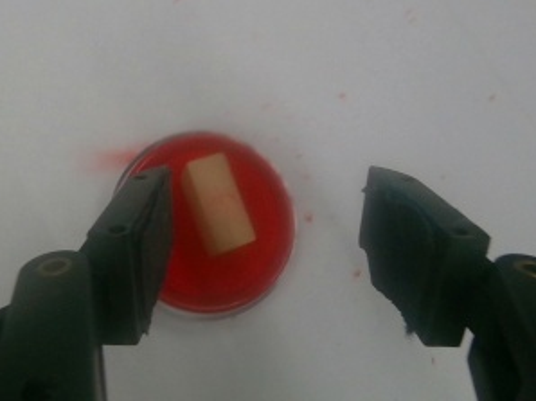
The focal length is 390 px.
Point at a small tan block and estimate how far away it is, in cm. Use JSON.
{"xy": [216, 204], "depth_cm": 13.7}
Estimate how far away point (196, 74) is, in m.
0.19
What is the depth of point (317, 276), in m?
0.18
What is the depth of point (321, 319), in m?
0.18
